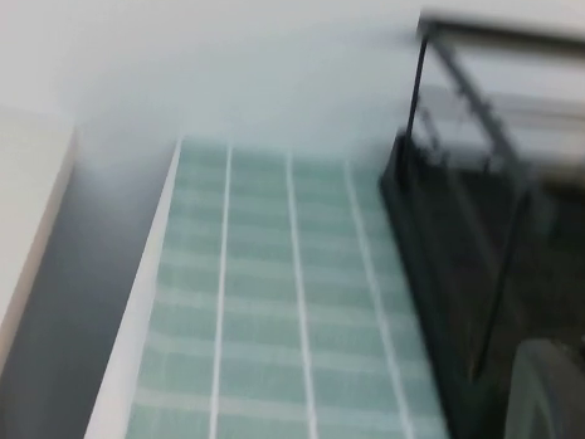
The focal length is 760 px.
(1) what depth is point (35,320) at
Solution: 75.1 centimeters
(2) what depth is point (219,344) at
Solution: 44.2 centimeters
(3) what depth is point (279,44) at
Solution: 62.9 centimeters
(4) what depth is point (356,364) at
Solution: 44.7 centimeters
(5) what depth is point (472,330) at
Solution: 42.2 centimeters
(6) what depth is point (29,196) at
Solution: 55.2 centimeters
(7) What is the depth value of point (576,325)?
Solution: 51.2 centimeters
